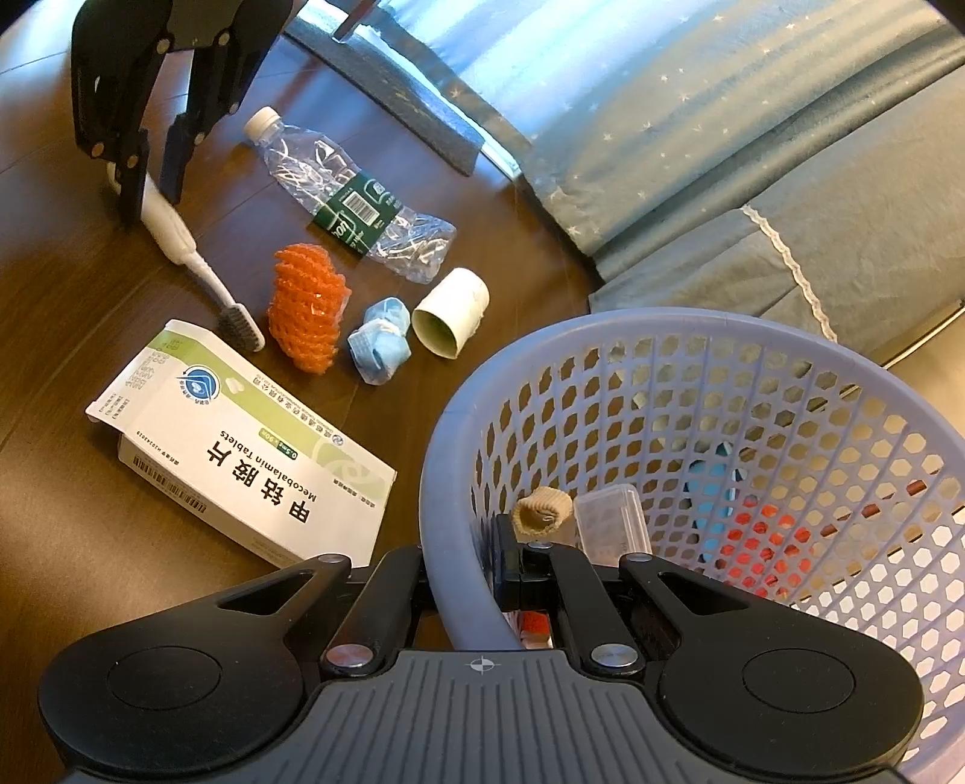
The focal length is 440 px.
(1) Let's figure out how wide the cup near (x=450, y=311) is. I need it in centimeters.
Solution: Around 5.6 cm
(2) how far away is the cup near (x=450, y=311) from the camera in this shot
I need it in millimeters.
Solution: Around 387 mm
